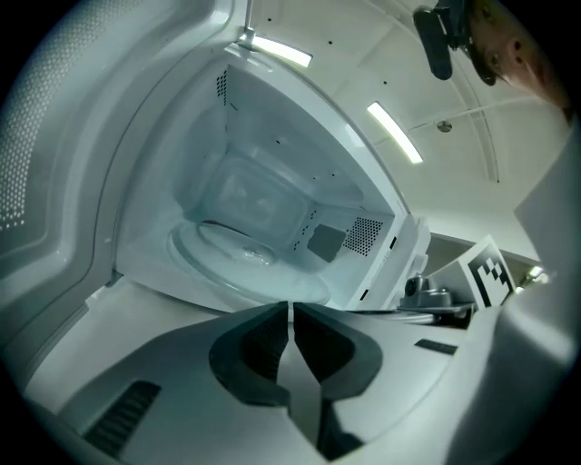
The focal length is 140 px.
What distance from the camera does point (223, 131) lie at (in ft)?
0.595

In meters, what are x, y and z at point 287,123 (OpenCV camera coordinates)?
(-0.004, -0.126, 0.131)

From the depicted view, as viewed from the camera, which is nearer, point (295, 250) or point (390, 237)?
point (390, 237)

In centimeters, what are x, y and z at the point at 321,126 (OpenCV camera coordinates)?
(3.0, -10.4, 11.1)

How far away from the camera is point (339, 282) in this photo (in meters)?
0.229

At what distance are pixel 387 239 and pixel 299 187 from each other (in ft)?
0.823

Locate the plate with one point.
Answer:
(244, 264)

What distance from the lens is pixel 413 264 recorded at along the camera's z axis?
0.197 meters

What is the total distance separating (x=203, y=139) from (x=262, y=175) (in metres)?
0.203

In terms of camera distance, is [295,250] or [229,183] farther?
[295,250]

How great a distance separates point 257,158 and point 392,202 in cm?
29.2

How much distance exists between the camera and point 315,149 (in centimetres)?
18.0

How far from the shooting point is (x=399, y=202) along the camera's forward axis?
0.611 ft

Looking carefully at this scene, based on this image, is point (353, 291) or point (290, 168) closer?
point (353, 291)

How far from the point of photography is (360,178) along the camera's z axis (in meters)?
0.161

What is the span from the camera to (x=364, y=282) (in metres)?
0.199

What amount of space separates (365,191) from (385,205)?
0.038 meters

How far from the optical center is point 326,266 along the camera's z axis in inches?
10.57
